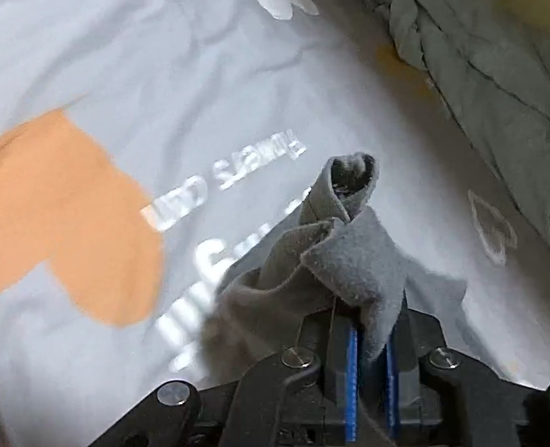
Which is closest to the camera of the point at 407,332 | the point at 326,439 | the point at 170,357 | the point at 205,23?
the point at 326,439

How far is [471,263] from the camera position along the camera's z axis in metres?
0.387

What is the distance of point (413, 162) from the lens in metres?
0.420

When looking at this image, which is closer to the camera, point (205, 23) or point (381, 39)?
point (205, 23)

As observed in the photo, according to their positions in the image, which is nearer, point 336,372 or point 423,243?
point 336,372

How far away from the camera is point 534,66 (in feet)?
2.017

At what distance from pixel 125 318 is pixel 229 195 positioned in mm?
100

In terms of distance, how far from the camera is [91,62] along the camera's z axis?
0.726 ft

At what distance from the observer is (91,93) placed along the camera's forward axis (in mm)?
214

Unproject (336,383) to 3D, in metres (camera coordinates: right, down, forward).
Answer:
(0.011, 0.032, 0.076)

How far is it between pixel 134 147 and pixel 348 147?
201 mm

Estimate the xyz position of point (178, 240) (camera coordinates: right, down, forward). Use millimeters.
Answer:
(-52, 9, 209)

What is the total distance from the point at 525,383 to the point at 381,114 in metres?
0.337

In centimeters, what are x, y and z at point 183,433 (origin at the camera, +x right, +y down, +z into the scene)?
(-1.8, 3.7, 6.3)

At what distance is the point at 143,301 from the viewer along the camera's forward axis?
0.185m

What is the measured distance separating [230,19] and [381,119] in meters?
0.202

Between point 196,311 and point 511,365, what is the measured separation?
1.010 feet

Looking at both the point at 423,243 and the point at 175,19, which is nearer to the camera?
the point at 175,19

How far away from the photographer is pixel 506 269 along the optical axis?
17.26 inches

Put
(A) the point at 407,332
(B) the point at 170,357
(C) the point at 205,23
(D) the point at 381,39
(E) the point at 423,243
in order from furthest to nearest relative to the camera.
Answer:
(D) the point at 381,39, (E) the point at 423,243, (C) the point at 205,23, (B) the point at 170,357, (A) the point at 407,332

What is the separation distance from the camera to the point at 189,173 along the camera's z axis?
0.233 m

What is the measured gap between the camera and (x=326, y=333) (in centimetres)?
9.2

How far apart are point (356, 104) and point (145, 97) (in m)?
0.247
